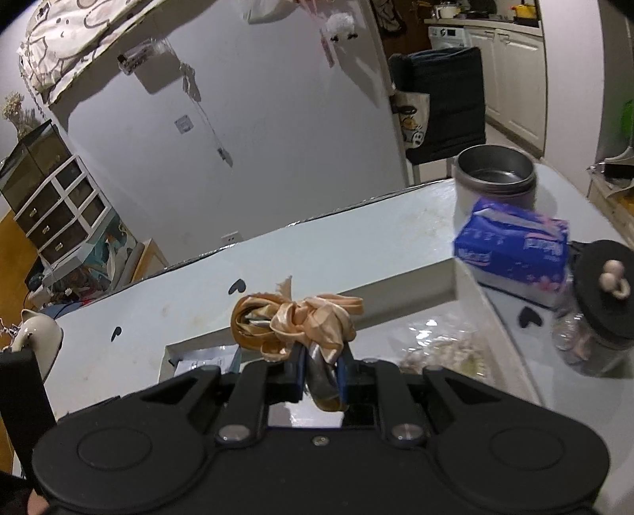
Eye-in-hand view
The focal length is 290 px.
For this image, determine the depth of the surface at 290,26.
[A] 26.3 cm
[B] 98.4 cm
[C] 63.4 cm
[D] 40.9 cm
C
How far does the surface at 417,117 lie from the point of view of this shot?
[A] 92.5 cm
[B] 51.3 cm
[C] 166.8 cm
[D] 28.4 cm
A
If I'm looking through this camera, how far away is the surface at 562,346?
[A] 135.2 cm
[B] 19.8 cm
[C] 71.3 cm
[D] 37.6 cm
B
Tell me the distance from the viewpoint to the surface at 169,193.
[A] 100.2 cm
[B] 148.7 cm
A
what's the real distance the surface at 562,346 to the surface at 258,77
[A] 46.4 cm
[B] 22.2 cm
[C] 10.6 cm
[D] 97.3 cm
D
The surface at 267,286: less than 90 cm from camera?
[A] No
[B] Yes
B
